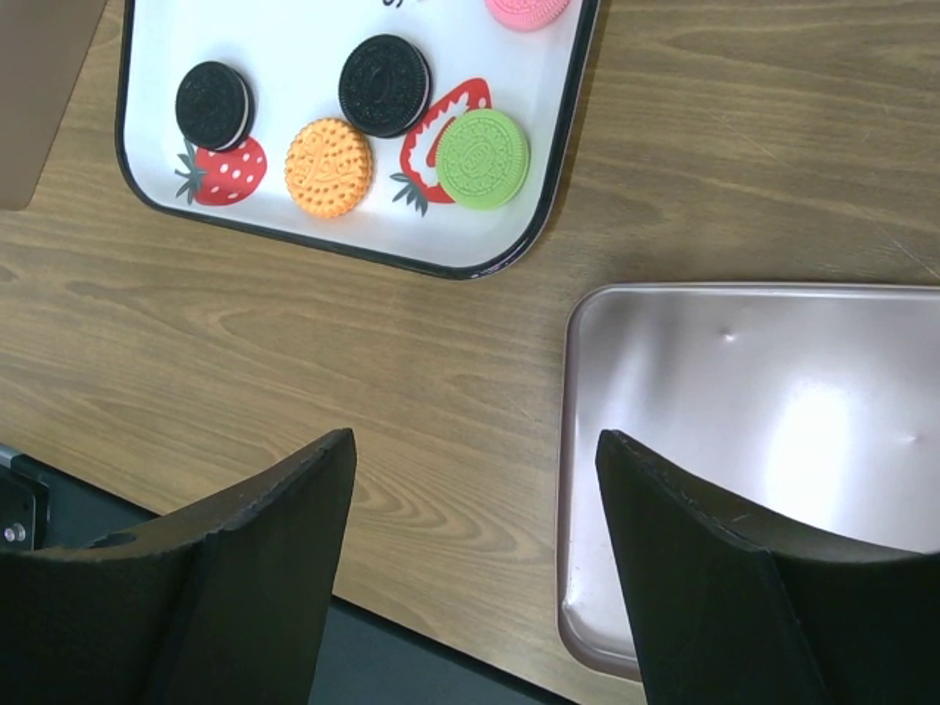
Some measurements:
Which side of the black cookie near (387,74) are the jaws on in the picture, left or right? right
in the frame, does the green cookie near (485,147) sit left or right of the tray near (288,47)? right
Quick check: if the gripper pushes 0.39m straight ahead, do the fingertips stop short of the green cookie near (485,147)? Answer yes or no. no
